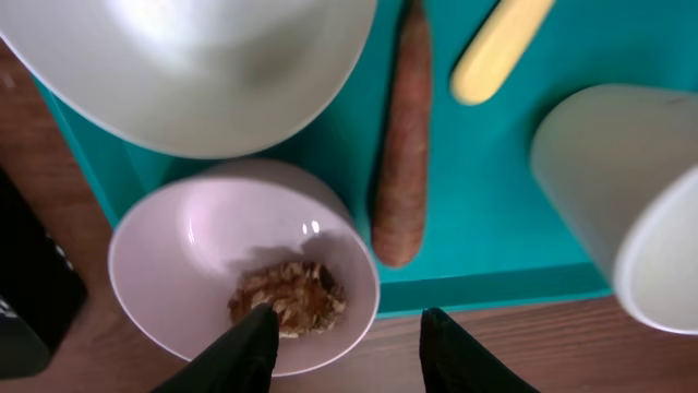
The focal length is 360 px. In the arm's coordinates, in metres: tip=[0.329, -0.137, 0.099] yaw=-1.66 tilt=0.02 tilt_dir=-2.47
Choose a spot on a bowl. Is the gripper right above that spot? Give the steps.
Bowl: at (202, 86)
Spot straight below the gripper: (346, 219)
Offset right in the picture: about -0.059 m
Offset up in the picture: about 0.048 m
Picture right, in the arm's axes = (cos(yaw), sin(yaw)) = (cos(-1.66), sin(-1.66)) = (-0.089, -0.996)
Picture up, in the arm's axes = (-sin(yaw), cos(yaw)) = (0.996, -0.089)
Move = offset right * picture right + offset up * picture up = -0.059 * (-0.089, -0.996) + 0.048 * (0.996, -0.089) = (0.053, 0.054) m
Target = tip + move = (0.329, -0.137) + (0.053, 0.054) = (0.382, -0.083) m
Distance to move = sqrt(0.053^2 + 0.054^2) = 0.076 m
Lined up (within 0.02 m)? 0.076 >= 0.02, so no
